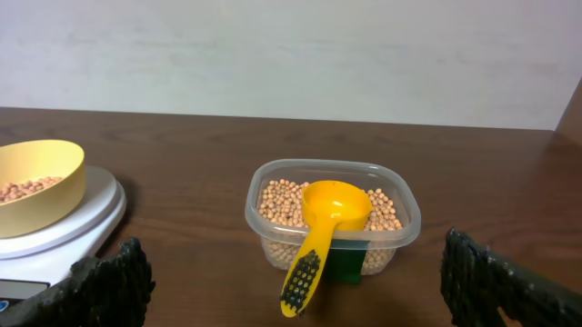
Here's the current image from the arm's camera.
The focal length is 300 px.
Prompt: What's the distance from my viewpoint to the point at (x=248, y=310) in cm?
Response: 25.7 cm

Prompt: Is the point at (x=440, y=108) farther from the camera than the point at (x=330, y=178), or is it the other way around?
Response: The point at (x=440, y=108)

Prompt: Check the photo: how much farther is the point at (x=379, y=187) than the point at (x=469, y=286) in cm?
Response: 25.0 cm

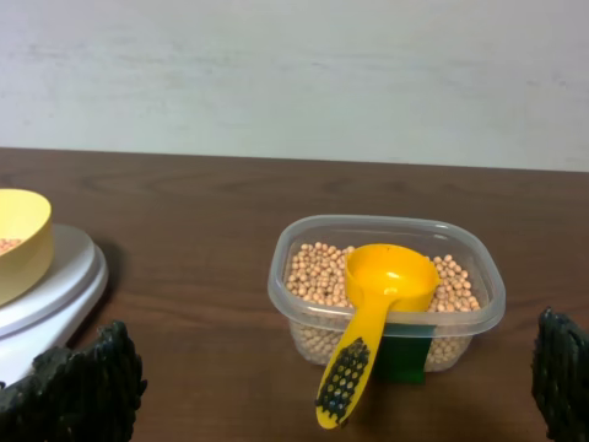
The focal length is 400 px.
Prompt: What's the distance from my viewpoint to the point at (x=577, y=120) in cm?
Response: 55.2 cm

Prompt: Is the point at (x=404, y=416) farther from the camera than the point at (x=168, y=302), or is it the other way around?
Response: The point at (x=168, y=302)

